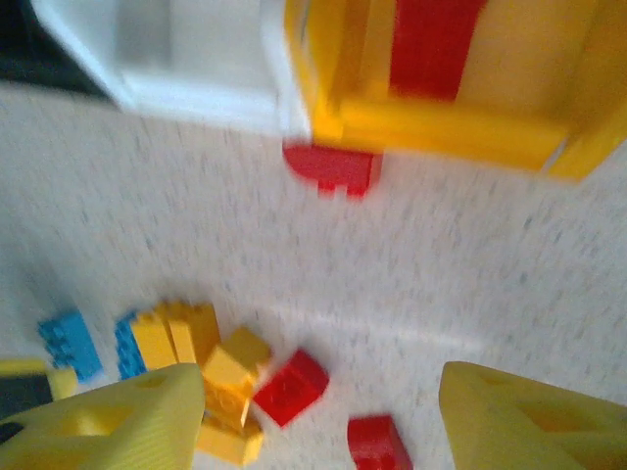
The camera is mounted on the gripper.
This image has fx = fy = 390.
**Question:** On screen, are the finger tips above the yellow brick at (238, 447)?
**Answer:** Yes.

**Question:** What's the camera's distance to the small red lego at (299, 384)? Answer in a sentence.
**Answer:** Along the camera's viewing axis, the small red lego at (299, 384) is 9.9 in out.

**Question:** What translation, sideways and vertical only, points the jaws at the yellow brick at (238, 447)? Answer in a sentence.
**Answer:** Aligning the claw with the yellow brick at (238, 447) in the end effector's frame takes 2.3 in to the left and 7.5 in down.

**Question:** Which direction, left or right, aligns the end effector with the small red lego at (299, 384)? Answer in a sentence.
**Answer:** From the hand's current position, the small red lego at (299, 384) is to the left.

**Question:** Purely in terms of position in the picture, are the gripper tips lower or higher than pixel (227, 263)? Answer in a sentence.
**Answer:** In the picture, the gripper tips appear lower than pixel (227, 263).

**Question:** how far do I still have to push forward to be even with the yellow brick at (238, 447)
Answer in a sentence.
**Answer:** The gripper's remaining advance to be level with the yellow brick at (238, 447) is 4.5 in.

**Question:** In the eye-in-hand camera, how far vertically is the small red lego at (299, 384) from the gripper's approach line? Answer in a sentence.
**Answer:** The tool-frame vertical offset from the gripper line to the small red lego at (299, 384) comes out to 4.9 in down.

